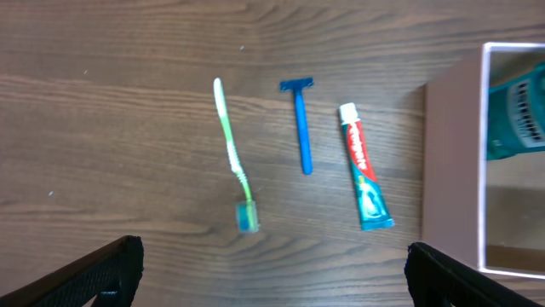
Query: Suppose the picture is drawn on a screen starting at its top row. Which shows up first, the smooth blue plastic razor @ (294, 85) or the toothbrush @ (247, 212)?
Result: The smooth blue plastic razor.
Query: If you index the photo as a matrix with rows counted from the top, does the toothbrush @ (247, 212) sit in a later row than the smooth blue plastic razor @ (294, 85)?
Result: Yes.
